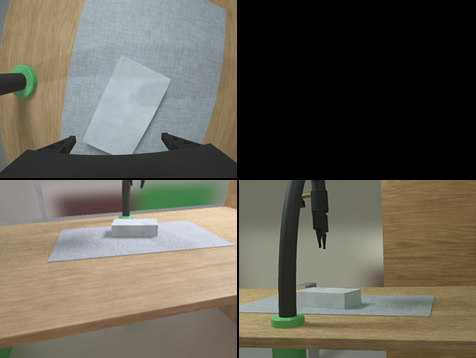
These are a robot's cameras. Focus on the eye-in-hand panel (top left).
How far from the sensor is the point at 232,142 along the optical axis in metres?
0.357

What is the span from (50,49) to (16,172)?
1.113 ft

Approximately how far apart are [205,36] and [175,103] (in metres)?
0.194

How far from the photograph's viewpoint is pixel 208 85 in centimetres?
33.8

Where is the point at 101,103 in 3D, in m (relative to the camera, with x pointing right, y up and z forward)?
(-0.034, -0.028, 0.295)

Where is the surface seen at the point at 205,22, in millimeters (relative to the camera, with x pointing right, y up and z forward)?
(236, 177, 320)

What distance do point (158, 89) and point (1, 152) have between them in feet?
6.445

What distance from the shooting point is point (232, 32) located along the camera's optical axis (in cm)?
32.2

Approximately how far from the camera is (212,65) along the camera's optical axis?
0.332 meters

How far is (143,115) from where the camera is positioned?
0.295 metres

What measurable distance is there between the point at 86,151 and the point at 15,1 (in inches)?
19.82

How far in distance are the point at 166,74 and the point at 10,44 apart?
0.446 metres

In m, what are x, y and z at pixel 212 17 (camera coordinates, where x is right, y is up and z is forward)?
(0.262, 0.198, 0.317)

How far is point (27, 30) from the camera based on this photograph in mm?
336

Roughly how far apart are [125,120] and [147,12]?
0.257 metres

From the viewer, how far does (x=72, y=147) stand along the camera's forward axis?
0.440ft

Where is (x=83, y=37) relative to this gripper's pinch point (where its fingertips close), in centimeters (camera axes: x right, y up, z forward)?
(-8.5, 17.6, 18.3)

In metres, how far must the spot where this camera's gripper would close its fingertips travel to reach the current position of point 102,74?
0.214

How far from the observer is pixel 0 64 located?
348mm

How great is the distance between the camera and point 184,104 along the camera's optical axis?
0.345 meters
